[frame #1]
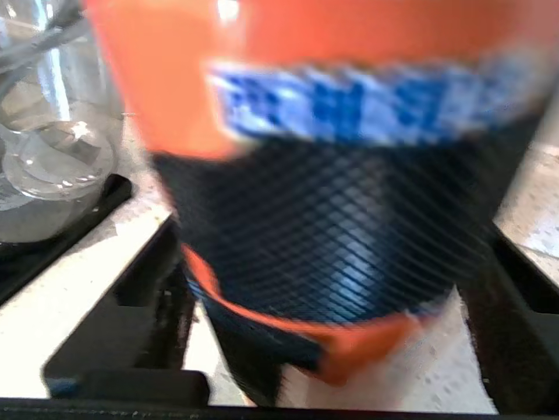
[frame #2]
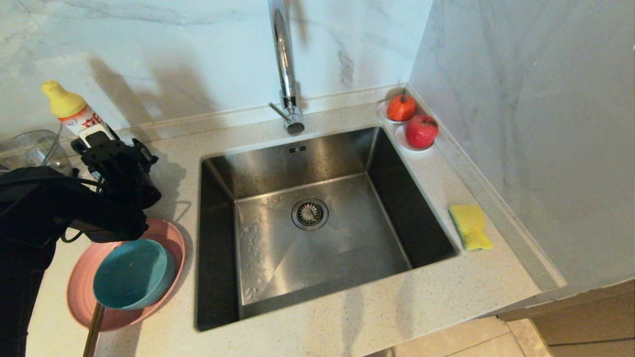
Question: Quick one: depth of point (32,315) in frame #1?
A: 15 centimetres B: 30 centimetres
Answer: A

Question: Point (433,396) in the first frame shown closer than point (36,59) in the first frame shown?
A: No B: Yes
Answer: B

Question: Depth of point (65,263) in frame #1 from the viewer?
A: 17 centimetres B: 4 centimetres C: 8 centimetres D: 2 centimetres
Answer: A

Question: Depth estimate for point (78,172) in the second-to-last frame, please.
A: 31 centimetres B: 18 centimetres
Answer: B

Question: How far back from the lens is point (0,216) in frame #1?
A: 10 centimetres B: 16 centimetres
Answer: B

